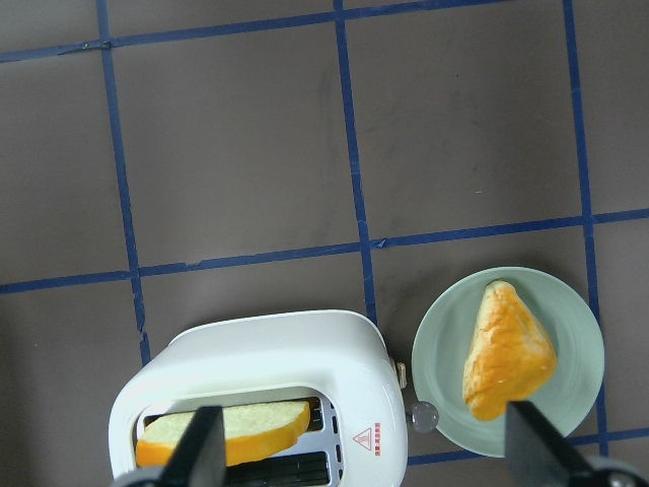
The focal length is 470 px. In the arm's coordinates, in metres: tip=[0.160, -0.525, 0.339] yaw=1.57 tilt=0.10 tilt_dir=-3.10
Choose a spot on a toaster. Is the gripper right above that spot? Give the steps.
Toaster: at (254, 364)
Where the gripper would land: (340, 298)
Error right in the image ≈ -0.068 m
Error up in the image ≈ -0.030 m
Image right, in the arm's axes = (cos(yaw), sin(yaw)) = (cos(1.57), sin(1.57)) = (0.001, 1.000)
Image up, in the arm's axes = (-sin(yaw), cos(yaw)) = (-1.000, 0.001)
Move = error right × image right + error up × image up = -0.068 × (0.001, 1.000) + (-0.030) × (-1.000, 0.001) = (0.030, -0.068) m
Goal = tip + move = (0.160, -0.525) + (0.030, -0.068) = (0.190, -0.593) m
Distance to move = √(0.030² + (-0.068)²) = 0.074 m
Lined up (within 0.02 m)? 0.074 ≥ 0.02, so no
